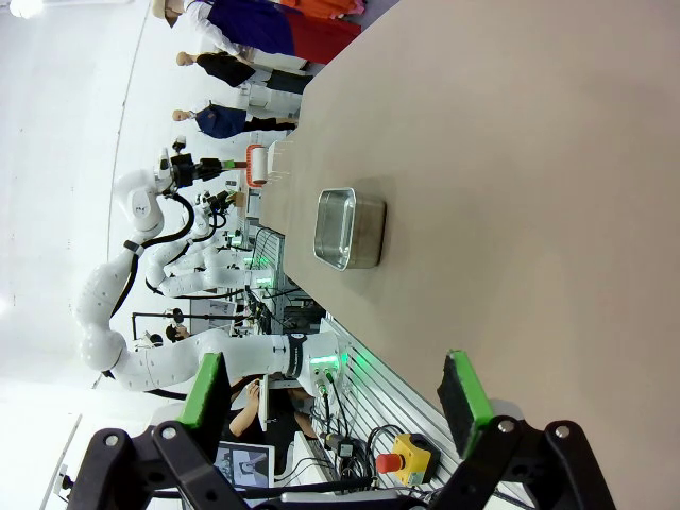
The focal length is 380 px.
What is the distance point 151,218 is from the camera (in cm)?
93.9

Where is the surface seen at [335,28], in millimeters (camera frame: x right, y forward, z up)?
(-38, 2196, 1527)

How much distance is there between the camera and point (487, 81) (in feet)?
1.215

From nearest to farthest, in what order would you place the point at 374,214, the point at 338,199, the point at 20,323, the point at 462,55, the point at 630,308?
the point at 630,308 → the point at 462,55 → the point at 374,214 → the point at 338,199 → the point at 20,323

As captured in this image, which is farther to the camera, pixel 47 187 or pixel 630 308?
pixel 47 187

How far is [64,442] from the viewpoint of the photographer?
281.8cm

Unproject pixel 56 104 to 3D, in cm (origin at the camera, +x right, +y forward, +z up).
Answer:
(-309.4, 312.7, 171.9)

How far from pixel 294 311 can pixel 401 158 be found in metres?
1.982

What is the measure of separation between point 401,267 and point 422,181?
0.401 feet

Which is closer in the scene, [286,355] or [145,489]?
[145,489]

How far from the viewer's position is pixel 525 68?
316mm

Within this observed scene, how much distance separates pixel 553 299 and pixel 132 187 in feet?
3.230

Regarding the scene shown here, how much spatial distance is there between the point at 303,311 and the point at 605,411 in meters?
2.312

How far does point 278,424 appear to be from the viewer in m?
2.112

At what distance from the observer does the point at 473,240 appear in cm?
39.1

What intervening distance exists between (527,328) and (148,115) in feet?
13.844

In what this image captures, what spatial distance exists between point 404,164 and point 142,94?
4008mm

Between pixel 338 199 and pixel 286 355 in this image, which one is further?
pixel 286 355

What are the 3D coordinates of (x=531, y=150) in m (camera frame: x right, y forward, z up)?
(0.176, 0.315, 0.103)

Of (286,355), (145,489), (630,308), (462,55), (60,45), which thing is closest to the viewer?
(145,489)

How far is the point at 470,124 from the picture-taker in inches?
15.73

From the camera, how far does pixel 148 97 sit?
11.417 feet

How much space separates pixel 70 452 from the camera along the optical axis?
2.755m
